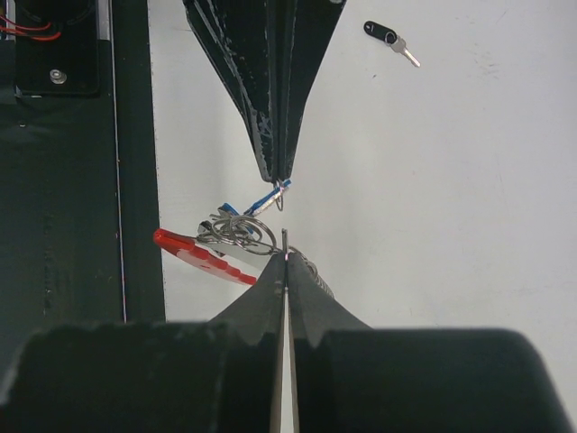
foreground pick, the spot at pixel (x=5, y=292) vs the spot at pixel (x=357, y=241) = spot at pixel (x=5, y=292)
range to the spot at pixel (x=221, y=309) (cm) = 34.7
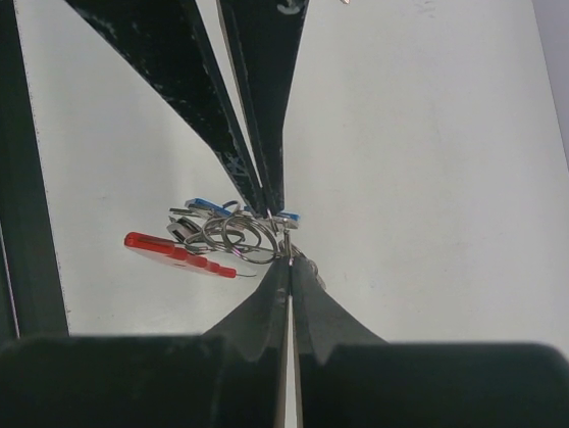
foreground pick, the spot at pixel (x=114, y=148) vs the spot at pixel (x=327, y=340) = spot at pixel (x=327, y=340)
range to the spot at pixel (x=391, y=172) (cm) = 47.4
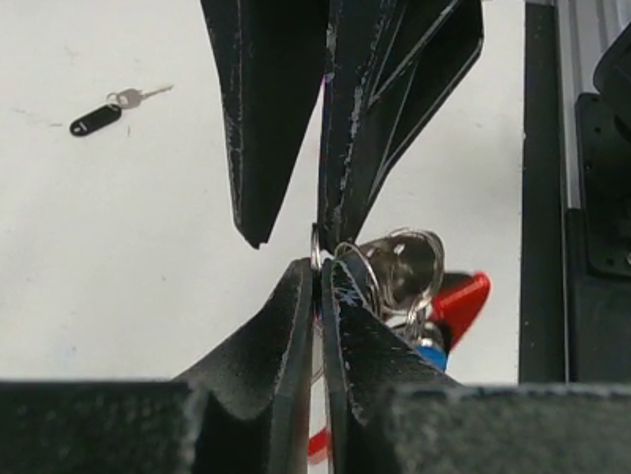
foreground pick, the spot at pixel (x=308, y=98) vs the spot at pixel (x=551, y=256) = spot at pixel (x=308, y=98)
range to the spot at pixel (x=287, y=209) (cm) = 49.9
